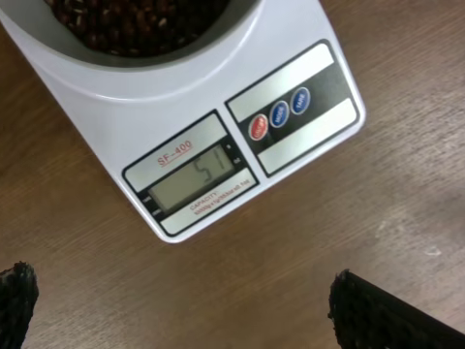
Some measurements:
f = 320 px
The scale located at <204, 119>: how do the jaws need to move on all three axes to get there? Reply in plain English.
In the end effector's own frame, reaching the scale takes a move of 0.9cm to the right, 2.0cm up and 11.0cm forward.

Which way to the display located at <211, 165> from the tool tip, left or right? Reply in plain English.
The display located at <211, 165> is positioned to the gripper's right.

From the camera, how far is the display located at <211, 165>? Reply in plain English.
The camera is separated from the display located at <211, 165> by 19.4cm.

